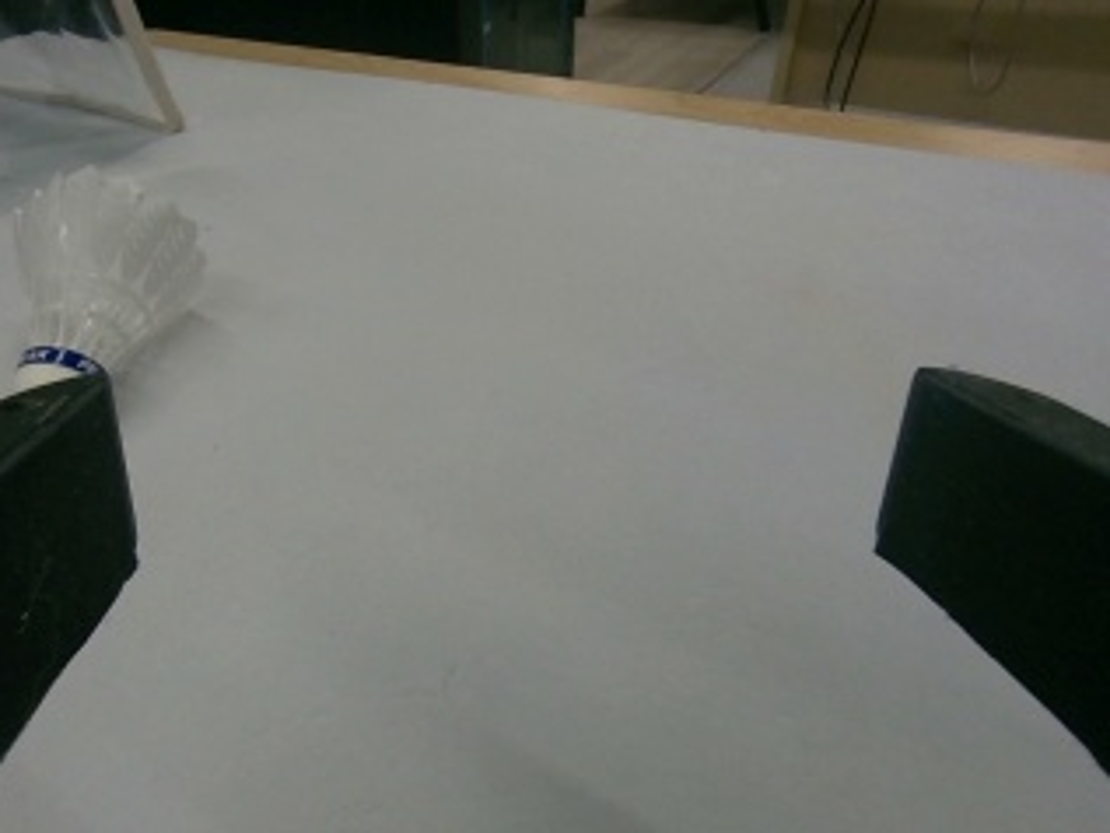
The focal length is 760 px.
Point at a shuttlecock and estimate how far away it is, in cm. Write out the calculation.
Position in the image: (106, 278)
Opposite edges: (23, 278), (204, 252)
Apparent size = √((204 − 23)² + (278 − 252)²) = 183 px
Actual size ≈ 5.7 cm
Distance from the camera = focal length × actual size ÷ apparent size = 760 × 5.7 ÷ 183 = 23.7 cm
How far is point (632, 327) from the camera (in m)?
0.257
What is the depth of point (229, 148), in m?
0.408
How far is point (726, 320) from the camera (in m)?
0.257
